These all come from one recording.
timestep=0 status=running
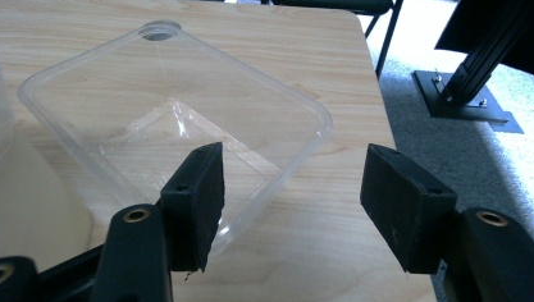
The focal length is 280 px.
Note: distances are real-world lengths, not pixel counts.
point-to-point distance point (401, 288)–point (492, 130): 125.1 cm
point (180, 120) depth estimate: 24.3 cm
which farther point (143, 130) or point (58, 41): point (58, 41)
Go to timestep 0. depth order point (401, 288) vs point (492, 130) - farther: point (492, 130)
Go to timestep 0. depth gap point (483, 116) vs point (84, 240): 95.3 cm
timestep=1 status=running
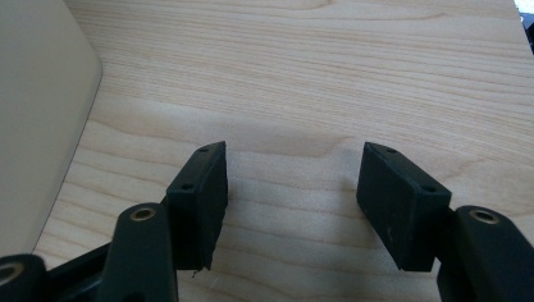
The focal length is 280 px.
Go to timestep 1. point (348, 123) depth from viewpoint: 12.6 cm
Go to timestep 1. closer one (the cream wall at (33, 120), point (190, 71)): the cream wall at (33, 120)
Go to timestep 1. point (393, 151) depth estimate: 8.7 cm
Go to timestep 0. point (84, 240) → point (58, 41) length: 26.5 cm
